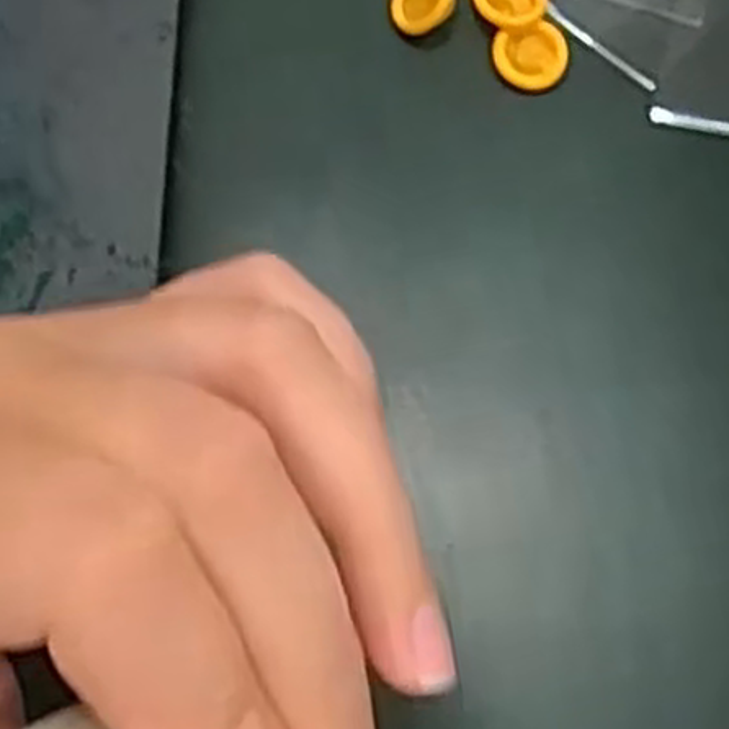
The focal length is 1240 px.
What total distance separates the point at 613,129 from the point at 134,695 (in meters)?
0.215

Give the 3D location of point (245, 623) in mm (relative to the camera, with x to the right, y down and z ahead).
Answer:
(-13, 30, 154)

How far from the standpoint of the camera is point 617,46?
1.052 feet

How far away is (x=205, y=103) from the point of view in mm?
326

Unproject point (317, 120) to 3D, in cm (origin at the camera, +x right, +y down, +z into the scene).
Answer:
(-1.2, -6.5, 32.6)

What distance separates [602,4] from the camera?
0.326 meters

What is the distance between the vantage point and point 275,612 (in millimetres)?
156

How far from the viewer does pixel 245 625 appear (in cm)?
15.4

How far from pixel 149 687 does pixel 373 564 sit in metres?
0.034

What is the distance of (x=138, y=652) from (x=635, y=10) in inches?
9.50

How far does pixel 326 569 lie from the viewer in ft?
0.526

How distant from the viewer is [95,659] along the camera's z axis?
0.144 meters

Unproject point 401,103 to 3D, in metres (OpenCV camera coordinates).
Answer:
(0.010, -0.070, 0.324)

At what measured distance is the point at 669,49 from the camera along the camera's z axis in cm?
31.9

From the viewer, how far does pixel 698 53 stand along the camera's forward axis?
1.047 ft

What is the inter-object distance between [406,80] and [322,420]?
0.178 metres

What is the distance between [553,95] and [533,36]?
17mm
